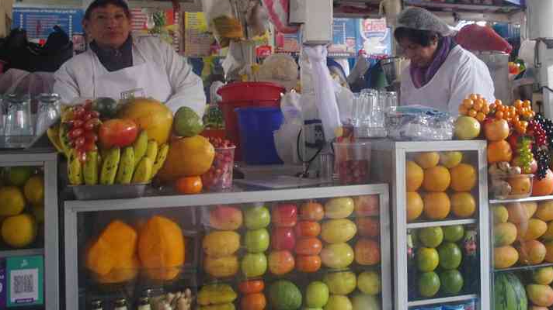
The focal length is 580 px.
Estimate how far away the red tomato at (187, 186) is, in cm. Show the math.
Edge pixels: (174, 186), (203, 184)
Physical size: about 8.3 cm
Size in pixels = sqrt((203 - 174)^2 + (186 - 184)^2) = 29 px
Distance from the camera = focal length * physical size / size in pixels = 580 * 8.3 / 29 = 166.0 cm
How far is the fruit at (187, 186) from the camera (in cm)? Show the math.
Edge pixels: (174, 185), (203, 185)
Physical size: about 8.3 cm
Size in pixels = 203 - 174 = 29 px
Distance from the camera = focal length * physical size / size in pixels = 580 * 8.3 / 29 = 166.0 cm
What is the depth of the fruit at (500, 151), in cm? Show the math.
Edge pixels: (486, 151), (512, 151)
Physical size: about 9.1 cm
Size in pixels = 512 - 486 = 26 px
Distance from the camera = focal length * physical size / size in pixels = 580 * 9.1 / 26 = 203.0 cm
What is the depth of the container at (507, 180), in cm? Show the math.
Edge pixels: (489, 180), (531, 180)
Physical size: about 14.8 cm
Size in pixels = 531 - 489 = 42 px
Distance from the camera = focal length * physical size / size in pixels = 580 * 14.8 / 42 = 204.4 cm
